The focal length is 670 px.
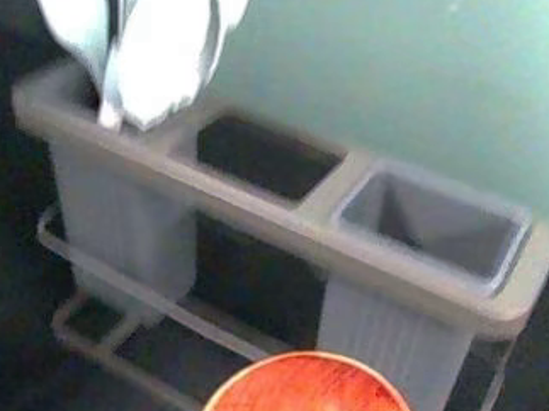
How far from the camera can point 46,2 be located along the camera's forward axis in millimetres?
295

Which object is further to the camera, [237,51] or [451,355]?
[237,51]

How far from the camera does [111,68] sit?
30.1 cm

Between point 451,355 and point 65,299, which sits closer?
point 451,355

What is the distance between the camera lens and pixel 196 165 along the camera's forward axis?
271mm

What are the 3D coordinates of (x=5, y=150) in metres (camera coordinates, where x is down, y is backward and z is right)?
(-0.044, -0.533, -0.216)

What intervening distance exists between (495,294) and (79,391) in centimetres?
24.6

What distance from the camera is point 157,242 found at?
0.325 metres

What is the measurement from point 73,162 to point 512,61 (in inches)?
23.10

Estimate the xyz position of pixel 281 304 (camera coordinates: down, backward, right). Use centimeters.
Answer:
(6.5, -43.3, 0.4)

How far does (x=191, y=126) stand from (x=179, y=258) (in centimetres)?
8.8

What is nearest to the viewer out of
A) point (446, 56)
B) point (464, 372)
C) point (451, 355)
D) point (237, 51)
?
point (451, 355)

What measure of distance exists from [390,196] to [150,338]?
19.2 cm

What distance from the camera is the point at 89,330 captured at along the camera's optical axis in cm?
40.2

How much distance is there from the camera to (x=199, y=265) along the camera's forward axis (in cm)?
45.5

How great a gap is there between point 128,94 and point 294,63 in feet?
2.179

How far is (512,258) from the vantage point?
0.776 ft

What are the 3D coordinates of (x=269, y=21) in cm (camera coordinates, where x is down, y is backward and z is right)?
(-24.4, -89.9, -0.7)

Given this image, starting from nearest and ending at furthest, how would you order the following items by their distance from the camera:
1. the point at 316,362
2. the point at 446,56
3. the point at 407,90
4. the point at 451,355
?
the point at 316,362 → the point at 451,355 → the point at 446,56 → the point at 407,90

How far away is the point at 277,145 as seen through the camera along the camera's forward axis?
0.296m

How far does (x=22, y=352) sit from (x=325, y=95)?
2.022ft

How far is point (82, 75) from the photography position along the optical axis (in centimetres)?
32.1
